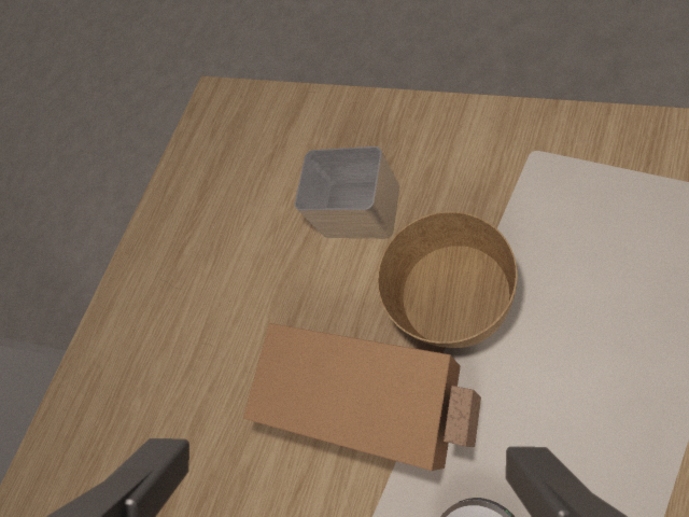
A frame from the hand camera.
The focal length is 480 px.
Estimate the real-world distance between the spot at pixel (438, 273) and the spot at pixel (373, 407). around 18 cm
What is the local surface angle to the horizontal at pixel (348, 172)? around 90°
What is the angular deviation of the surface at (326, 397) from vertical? around 90°
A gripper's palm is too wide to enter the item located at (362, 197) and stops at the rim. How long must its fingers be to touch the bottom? around 8 cm
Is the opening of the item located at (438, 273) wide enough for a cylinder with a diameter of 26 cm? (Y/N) N
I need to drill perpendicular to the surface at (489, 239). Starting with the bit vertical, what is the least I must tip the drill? around 83°
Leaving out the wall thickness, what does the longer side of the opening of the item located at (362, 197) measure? around 9 cm
